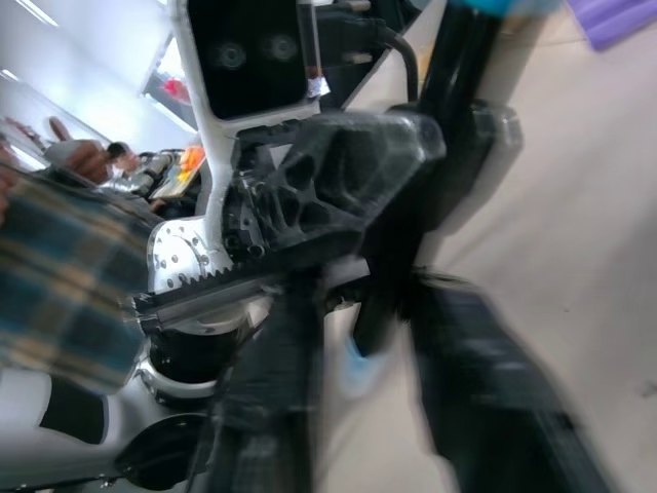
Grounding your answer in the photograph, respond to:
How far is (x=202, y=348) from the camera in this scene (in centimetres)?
25.0

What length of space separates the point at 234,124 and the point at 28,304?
71.2 centimetres

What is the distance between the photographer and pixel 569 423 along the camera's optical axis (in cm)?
5.8

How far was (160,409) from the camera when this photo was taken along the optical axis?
0.267m

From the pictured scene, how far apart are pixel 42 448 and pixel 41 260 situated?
581 mm

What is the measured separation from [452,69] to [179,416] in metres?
0.273

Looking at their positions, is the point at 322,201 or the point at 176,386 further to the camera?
the point at 176,386

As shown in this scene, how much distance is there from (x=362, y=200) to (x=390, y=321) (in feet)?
0.098

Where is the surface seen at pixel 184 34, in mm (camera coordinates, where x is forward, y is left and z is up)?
(118, 41, 63)

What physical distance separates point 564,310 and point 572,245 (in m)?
0.038

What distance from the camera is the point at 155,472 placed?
255mm

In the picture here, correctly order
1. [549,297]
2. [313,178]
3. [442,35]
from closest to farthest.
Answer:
1. [442,35]
2. [313,178]
3. [549,297]

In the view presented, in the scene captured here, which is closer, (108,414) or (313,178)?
(313,178)

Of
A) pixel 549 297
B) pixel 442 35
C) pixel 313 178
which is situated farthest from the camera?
pixel 549 297

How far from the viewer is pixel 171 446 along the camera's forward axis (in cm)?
25.9

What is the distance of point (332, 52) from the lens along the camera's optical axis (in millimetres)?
138

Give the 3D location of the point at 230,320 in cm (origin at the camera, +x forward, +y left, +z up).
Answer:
(24.1, 5.6, -4.4)

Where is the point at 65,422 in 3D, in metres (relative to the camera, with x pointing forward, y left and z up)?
(0.234, 0.152, -0.103)

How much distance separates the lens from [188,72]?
0.124 metres

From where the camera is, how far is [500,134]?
0.062m

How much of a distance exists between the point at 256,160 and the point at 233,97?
0.069 ft

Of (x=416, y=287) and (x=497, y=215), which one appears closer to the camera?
(x=416, y=287)

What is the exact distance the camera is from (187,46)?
12.0cm
